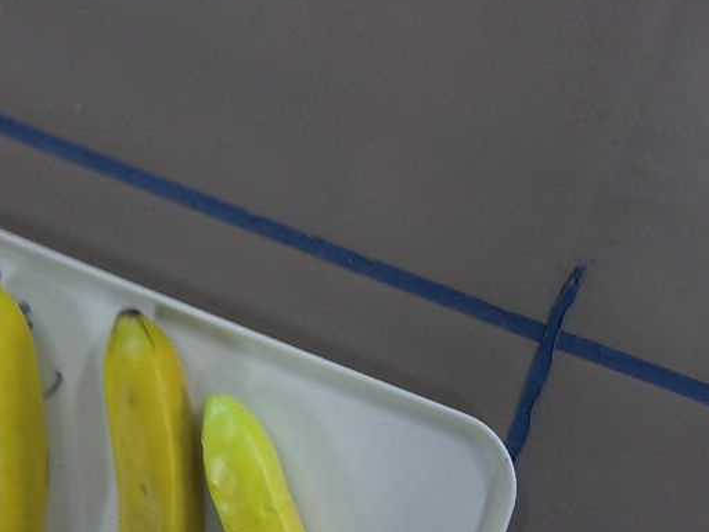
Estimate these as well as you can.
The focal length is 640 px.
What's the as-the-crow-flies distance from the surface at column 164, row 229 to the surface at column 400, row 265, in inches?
around 5.0 inches
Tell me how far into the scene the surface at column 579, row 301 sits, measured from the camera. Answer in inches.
around 12.8 inches
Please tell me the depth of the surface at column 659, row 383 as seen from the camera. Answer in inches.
around 12.5 inches
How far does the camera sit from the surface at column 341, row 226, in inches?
around 13.3 inches
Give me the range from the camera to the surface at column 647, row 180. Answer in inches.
around 13.1 inches
